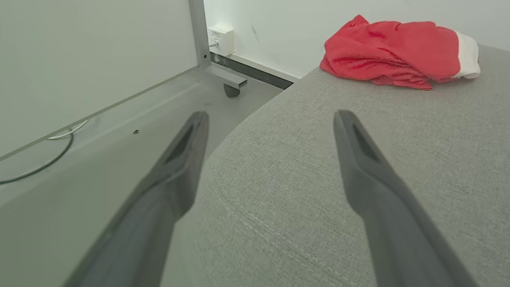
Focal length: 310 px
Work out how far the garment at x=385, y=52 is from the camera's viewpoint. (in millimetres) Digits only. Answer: 378
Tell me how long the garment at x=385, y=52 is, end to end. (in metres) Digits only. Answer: 0.190
